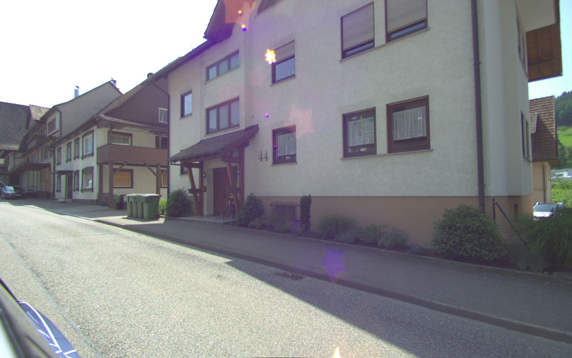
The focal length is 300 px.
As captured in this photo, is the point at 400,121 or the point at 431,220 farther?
the point at 400,121

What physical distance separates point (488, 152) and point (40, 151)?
4720 cm

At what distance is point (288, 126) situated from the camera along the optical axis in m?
10.0

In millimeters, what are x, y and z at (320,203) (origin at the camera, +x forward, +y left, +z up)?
(9110, -1185, -747)

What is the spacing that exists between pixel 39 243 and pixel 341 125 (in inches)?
349

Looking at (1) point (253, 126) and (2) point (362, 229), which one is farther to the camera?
(1) point (253, 126)

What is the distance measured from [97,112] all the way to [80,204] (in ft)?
49.1

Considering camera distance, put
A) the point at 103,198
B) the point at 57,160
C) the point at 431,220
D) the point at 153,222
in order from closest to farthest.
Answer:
the point at 431,220 → the point at 153,222 → the point at 103,198 → the point at 57,160

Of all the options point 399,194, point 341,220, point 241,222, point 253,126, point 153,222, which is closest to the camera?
point 399,194

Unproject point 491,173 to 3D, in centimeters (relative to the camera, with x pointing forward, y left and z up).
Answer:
(613, -433, 9)

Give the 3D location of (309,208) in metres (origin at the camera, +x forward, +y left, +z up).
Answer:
(8.57, -0.82, -0.85)

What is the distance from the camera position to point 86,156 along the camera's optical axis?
76.5ft

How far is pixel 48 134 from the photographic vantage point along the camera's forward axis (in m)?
35.7

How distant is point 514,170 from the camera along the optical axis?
7842 mm

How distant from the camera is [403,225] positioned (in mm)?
7325

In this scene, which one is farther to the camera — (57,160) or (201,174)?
(57,160)

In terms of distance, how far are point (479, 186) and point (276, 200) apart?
6.06 metres

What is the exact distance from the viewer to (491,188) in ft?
20.0

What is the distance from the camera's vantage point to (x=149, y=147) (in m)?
23.9

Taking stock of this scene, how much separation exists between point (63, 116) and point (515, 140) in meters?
38.5

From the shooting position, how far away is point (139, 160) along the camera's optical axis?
20598 mm

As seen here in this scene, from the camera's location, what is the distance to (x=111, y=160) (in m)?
19.3

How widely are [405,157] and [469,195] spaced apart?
1.60 m
